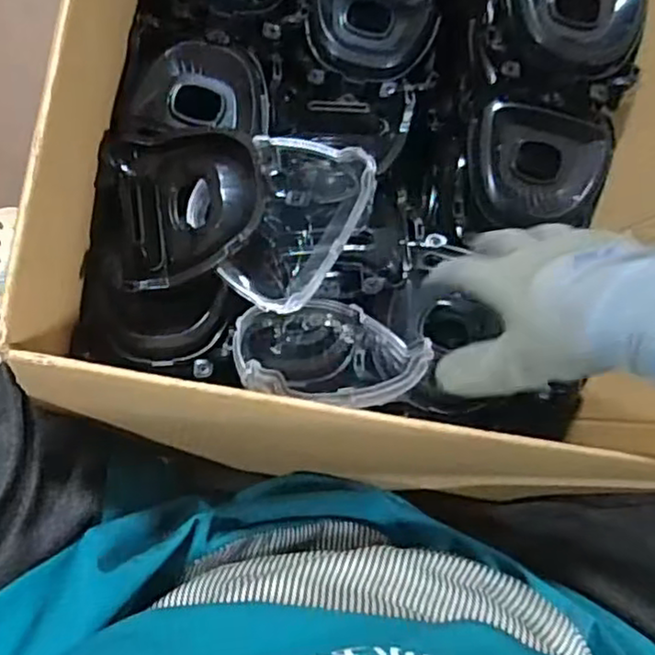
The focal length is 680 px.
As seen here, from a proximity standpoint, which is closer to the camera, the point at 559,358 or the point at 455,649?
the point at 455,649

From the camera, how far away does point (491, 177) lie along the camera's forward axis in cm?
62.0

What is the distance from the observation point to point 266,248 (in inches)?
21.93

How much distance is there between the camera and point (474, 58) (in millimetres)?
649

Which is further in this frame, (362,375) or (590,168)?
(590,168)

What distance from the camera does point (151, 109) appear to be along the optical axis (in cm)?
55.1

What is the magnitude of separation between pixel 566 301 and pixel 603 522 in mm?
173

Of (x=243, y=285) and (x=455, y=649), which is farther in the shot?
(x=243, y=285)

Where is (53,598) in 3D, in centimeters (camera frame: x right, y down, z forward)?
(-15.7, 15.4, 36.6)

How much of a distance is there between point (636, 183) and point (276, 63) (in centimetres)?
31.7

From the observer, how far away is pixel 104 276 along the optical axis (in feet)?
1.764

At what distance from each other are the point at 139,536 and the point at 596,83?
52.3 centimetres

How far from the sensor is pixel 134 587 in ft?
1.219

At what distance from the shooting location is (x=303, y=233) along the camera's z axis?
21.56 inches

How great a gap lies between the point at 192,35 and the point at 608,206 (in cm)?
39.3

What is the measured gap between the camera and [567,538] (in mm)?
495

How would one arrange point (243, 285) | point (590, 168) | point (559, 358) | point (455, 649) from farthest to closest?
point (590, 168)
point (243, 285)
point (559, 358)
point (455, 649)

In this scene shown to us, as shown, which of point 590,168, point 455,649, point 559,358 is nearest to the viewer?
point 455,649

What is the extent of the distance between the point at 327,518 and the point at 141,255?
0.246 meters

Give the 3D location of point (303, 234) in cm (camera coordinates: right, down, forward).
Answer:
(-2.3, -7.5, 54.7)

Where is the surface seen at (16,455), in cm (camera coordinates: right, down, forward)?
(-18.6, 7.6, 37.9)

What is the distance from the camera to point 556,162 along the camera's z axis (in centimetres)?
63.4

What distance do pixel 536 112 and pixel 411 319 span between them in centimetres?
21.8
